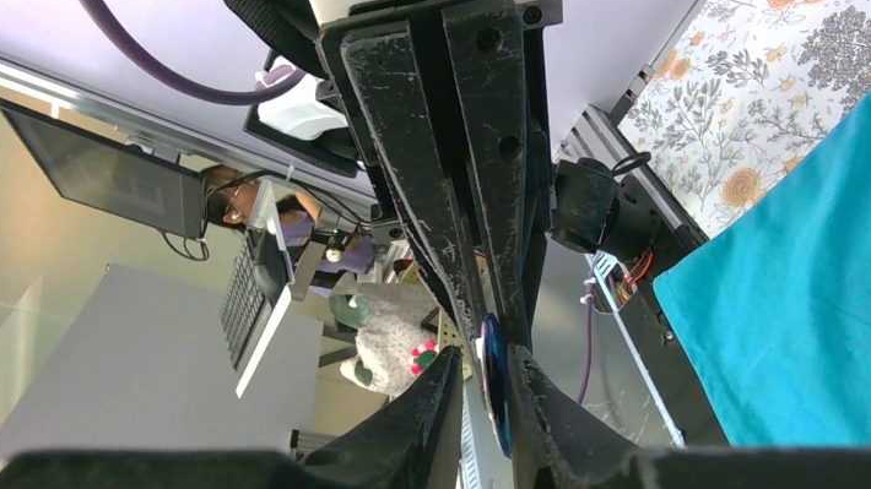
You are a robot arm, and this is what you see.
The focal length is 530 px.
Where is the cloth seen at (834, 305) left-right relative to the gripper fingers, and how far? Report lengths in inches. No need to be exact.
Maybe 10 inches to the right.
how far in front of the tool tip is the cloth seen at (834, 305), along the approach
Report lengths in inches. No need to be exact.
6 inches or so.
